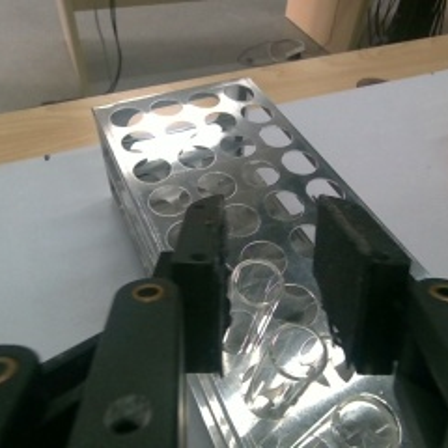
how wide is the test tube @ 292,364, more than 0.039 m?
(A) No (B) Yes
(A) No

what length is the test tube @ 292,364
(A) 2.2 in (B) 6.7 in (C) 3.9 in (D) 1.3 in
(D) 1.3 in

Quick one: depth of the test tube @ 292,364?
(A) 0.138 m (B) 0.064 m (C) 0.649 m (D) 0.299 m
(A) 0.138 m

